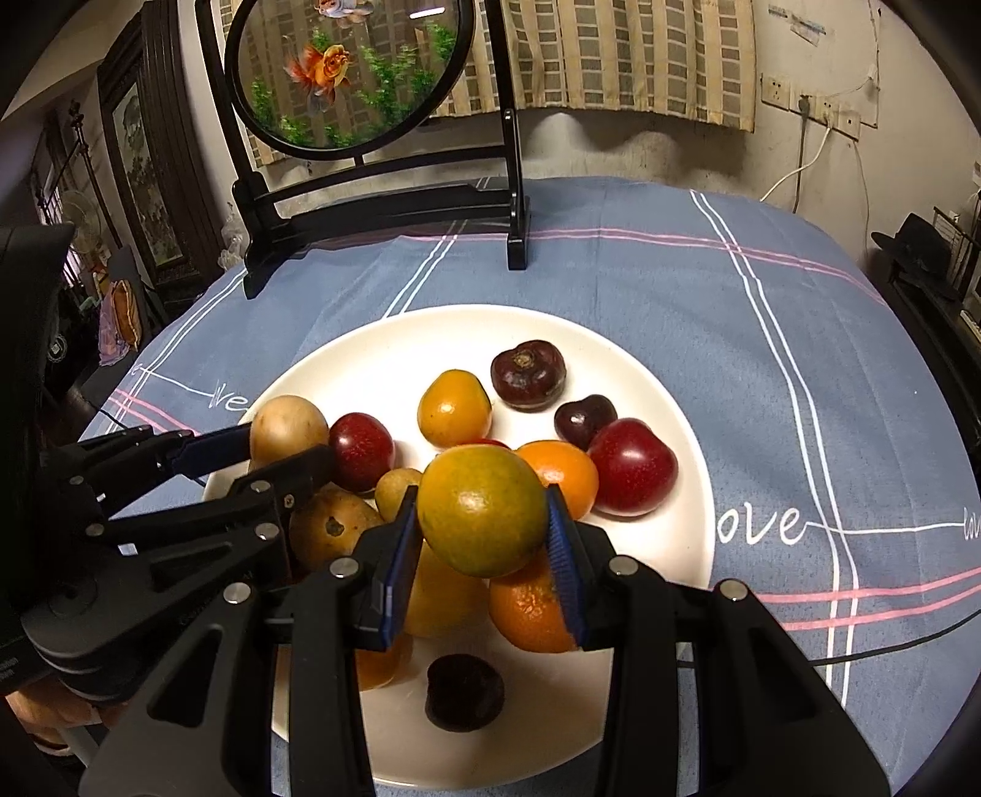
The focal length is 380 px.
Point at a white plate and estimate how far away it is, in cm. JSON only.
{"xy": [376, 369], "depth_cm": 23.8}
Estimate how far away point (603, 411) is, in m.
0.175
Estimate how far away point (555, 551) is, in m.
0.096
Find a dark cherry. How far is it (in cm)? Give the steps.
Pixel: (529, 372)
Edge pixels: (517, 346), (543, 407)
Apparent size = √((543 - 517)² + (407 - 346)²) = 66 px
True size ≈ 3.8 cm
Depth = focal length · true size / apparent size = 380 · 3.8 / 66 = 21.9 cm
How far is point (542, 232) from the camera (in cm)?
37.4
